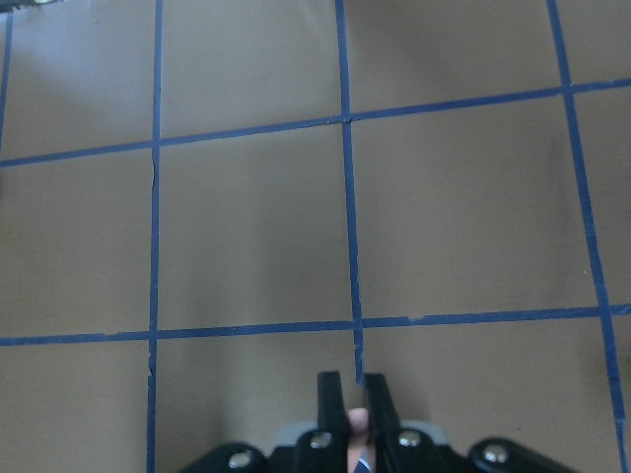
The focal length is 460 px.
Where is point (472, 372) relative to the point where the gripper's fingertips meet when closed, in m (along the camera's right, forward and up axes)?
(0.143, 0.304, -0.082)

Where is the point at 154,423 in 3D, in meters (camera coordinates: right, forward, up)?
(-0.190, 0.518, -0.216)

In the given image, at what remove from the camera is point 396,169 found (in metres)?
0.516

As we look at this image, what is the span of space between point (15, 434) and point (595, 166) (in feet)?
2.405

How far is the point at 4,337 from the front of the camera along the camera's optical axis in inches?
22.60

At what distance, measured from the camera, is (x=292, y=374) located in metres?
0.498

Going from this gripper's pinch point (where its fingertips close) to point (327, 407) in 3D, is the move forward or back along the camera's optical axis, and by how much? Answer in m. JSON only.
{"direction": "back", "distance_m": 0.026}

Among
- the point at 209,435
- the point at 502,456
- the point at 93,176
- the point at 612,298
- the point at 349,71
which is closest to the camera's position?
the point at 502,456

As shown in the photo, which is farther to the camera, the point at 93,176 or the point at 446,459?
the point at 93,176

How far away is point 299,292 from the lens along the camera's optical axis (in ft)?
1.682

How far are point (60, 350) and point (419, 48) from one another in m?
0.565

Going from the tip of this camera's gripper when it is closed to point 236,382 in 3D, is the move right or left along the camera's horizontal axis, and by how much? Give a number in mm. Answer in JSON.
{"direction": "left", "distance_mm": 106}

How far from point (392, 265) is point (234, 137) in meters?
0.249

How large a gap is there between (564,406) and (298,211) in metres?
0.339

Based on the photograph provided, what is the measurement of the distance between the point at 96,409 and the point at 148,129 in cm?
34.8

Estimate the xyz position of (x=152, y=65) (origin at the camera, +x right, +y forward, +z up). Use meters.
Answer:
(-0.224, 0.604, 0.223)

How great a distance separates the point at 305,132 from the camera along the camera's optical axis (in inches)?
21.46

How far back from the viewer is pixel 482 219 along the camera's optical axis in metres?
0.488

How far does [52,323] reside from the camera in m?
0.564

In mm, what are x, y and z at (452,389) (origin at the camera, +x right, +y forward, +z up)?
(133, 464, -159)

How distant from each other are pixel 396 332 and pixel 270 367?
0.472 feet

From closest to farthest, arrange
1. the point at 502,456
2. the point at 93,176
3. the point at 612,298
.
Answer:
the point at 502,456
the point at 612,298
the point at 93,176

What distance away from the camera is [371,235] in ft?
1.668

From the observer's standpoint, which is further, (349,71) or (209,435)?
(349,71)

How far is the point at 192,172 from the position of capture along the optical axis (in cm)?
56.4

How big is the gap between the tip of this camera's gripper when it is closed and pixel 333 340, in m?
0.341
